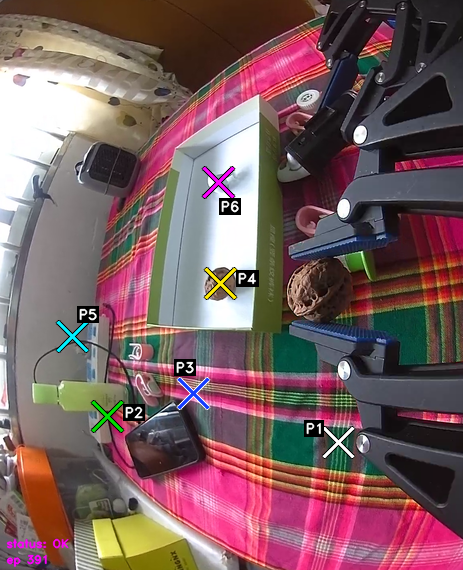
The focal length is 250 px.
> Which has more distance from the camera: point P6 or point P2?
point P2
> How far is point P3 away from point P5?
47.2 cm
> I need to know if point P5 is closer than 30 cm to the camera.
no
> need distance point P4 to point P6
11.3 cm
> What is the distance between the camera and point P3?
23.8 cm
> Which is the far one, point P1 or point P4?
point P4
